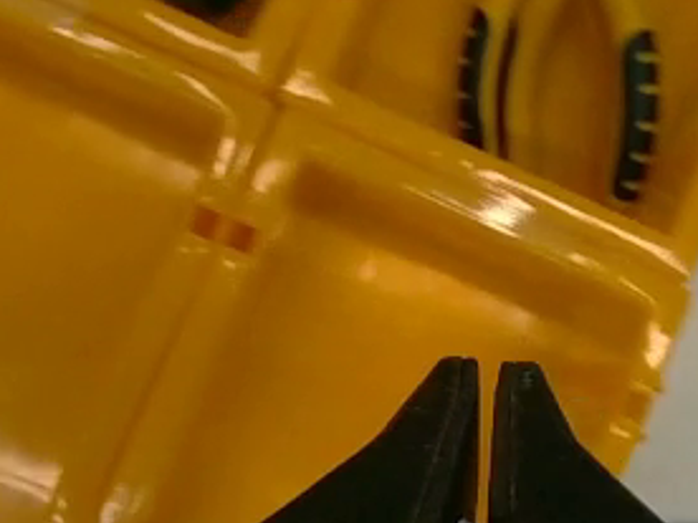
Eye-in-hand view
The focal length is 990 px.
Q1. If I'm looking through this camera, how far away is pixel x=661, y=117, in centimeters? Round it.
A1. 30cm

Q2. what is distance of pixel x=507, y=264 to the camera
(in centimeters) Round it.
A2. 28cm

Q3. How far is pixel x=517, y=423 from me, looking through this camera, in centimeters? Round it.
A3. 11cm

